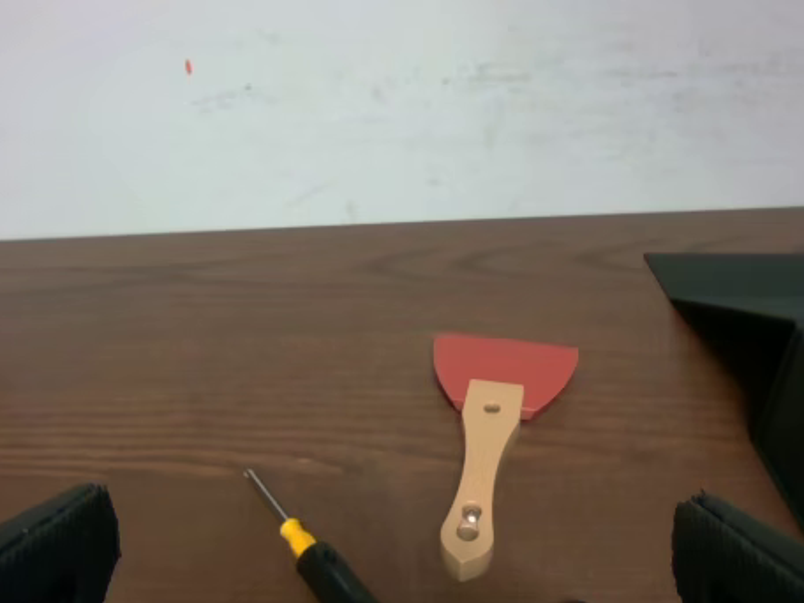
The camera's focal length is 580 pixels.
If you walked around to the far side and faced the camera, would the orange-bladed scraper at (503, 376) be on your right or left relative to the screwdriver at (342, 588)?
Left.
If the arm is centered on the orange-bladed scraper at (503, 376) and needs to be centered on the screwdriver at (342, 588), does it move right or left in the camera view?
Left.
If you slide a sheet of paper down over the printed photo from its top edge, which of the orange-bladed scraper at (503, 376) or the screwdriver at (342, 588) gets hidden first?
The orange-bladed scraper.
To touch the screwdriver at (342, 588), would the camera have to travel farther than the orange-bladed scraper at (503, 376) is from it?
No.
